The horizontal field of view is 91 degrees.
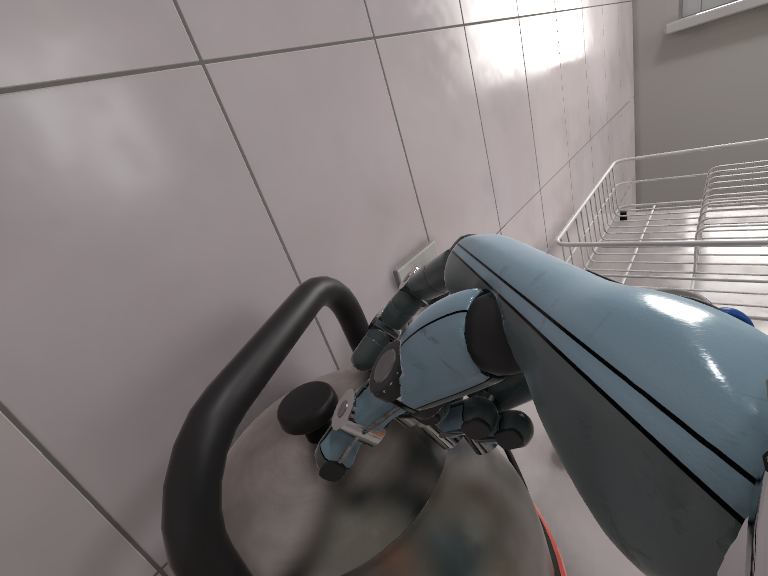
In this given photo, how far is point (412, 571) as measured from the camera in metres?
0.163

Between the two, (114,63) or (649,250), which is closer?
(114,63)

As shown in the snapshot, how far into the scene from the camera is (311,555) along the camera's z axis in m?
0.158

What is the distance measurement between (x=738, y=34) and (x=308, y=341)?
164.7cm

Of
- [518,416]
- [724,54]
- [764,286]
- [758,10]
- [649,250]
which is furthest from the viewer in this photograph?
[724,54]

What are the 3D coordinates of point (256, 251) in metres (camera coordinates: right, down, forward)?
(-0.103, -0.030, 0.304)

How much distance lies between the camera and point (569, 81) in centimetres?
84.6

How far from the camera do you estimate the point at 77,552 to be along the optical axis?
229mm

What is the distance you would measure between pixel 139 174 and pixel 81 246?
56mm

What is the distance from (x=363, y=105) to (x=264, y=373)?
1.030 ft

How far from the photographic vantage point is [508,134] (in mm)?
633

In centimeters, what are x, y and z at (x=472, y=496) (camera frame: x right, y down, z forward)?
(4.5, 10.5, 19.0)

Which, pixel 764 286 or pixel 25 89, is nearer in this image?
pixel 25 89

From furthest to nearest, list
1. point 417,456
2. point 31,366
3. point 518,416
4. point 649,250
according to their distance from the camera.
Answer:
1. point 649,250
2. point 31,366
3. point 417,456
4. point 518,416

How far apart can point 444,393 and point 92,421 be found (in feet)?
0.759

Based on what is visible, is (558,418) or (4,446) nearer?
(558,418)

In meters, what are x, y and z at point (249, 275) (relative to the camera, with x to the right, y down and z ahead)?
(-0.108, -0.010, 0.301)

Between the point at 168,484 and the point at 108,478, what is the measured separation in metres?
0.163

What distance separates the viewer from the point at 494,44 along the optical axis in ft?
1.893

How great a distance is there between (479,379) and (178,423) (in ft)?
0.805

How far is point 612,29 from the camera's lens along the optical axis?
1.097 meters

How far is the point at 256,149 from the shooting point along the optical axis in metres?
0.299

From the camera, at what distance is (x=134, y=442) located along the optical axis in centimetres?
24.8
